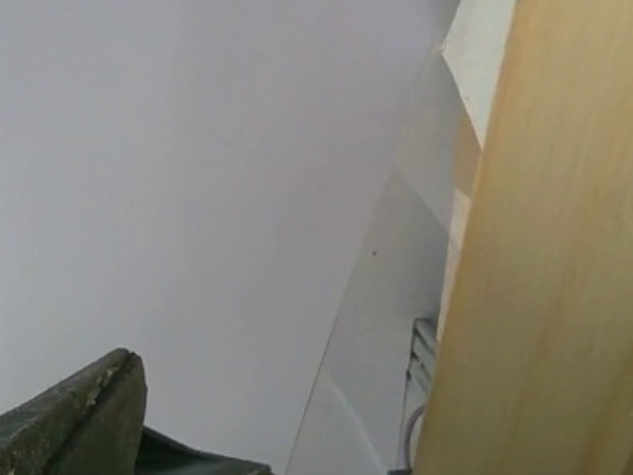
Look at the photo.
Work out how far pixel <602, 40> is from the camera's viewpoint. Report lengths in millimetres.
70
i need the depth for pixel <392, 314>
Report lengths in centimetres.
88.3
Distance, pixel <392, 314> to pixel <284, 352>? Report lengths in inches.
5.3
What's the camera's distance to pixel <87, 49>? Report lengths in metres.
0.723
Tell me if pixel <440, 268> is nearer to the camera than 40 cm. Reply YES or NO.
NO
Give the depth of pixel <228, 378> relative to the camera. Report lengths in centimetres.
86.3
